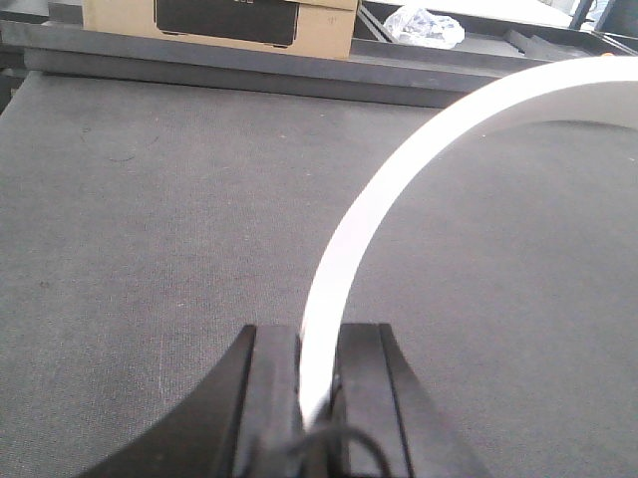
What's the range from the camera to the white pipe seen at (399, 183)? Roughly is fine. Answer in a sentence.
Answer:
Along the camera's viewing axis, the white pipe seen at (399, 183) is 117 millimetres out.
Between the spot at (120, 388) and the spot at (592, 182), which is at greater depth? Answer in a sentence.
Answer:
Between the spot at (120, 388) and the spot at (592, 182), the more distant from the lens is the spot at (592, 182).
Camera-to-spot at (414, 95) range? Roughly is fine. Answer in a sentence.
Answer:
In camera coordinates, the spot at (414, 95) has a depth of 1008 millimetres.
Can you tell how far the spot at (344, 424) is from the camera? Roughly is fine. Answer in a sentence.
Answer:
The range from the camera to the spot at (344, 424) is 81 millimetres.
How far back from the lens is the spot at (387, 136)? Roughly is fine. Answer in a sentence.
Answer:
In camera coordinates, the spot at (387, 136) has a depth of 874 millimetres.
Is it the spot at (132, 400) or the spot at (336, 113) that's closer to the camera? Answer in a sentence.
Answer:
Comparing the spot at (132, 400) and the spot at (336, 113), the smaller distance from the camera belongs to the spot at (132, 400).
